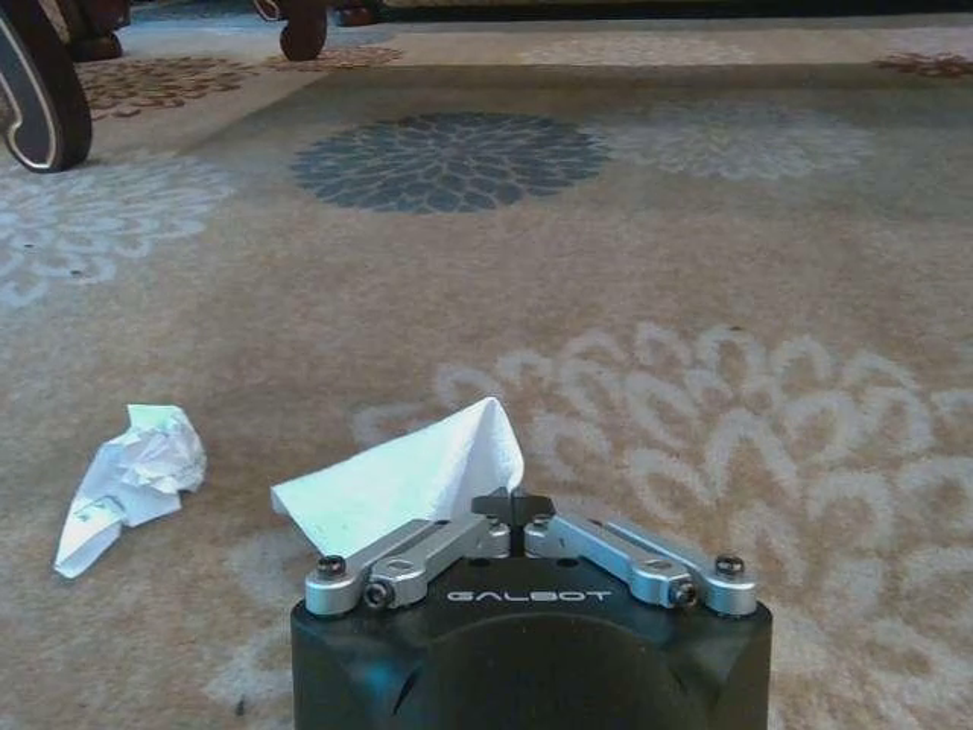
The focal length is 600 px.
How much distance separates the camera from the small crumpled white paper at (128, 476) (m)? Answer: 0.266
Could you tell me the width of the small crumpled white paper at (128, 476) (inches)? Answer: 1.6
